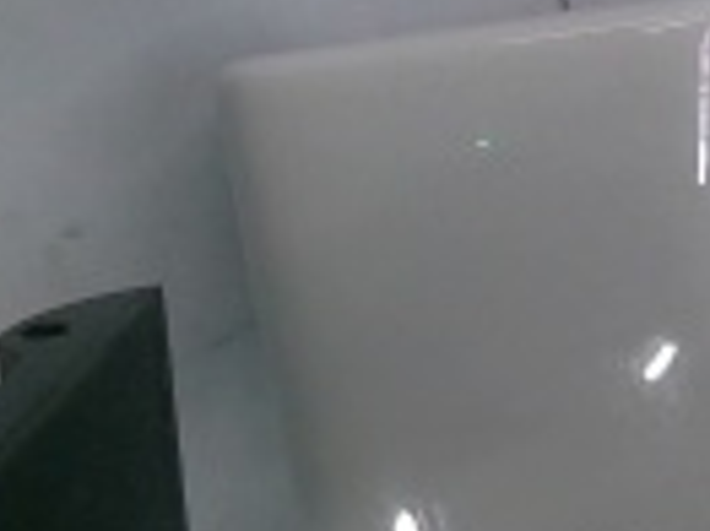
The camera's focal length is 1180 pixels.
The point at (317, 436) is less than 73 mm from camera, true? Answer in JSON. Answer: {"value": false}
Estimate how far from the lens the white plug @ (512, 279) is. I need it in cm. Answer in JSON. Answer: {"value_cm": 10.0}
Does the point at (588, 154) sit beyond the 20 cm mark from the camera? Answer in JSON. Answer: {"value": false}
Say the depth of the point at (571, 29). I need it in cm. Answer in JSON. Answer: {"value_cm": 9.6}
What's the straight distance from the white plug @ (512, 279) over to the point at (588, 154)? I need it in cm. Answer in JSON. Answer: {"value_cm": 1.2}
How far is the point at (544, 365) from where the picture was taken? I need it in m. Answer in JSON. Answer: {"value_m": 0.101}
